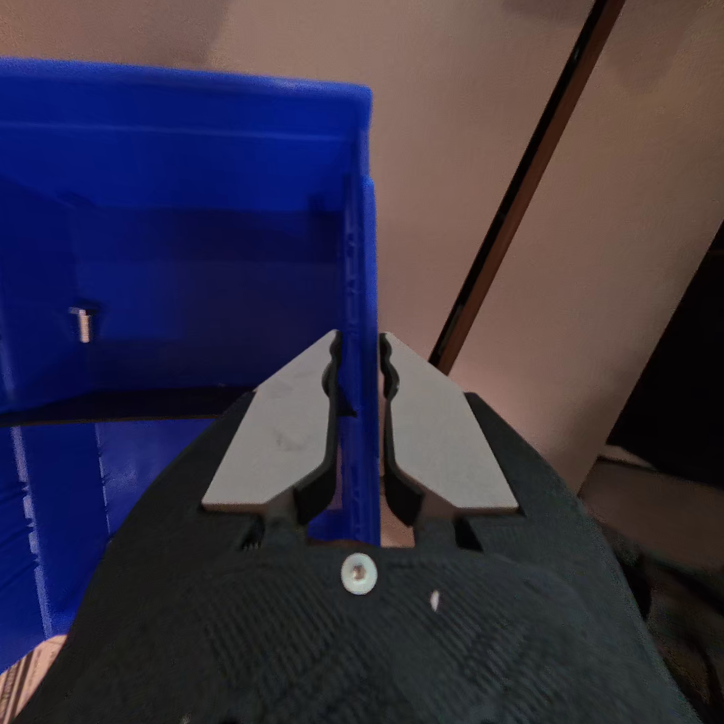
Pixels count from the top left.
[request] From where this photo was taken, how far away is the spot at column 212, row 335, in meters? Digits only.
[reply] 0.226
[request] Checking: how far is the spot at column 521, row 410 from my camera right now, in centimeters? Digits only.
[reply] 25.9
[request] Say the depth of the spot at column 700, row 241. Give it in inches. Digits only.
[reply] 9.9
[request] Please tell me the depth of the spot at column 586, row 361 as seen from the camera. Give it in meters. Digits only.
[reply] 0.258
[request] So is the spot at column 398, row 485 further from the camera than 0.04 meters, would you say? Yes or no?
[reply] yes
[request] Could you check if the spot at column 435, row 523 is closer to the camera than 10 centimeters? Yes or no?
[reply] yes
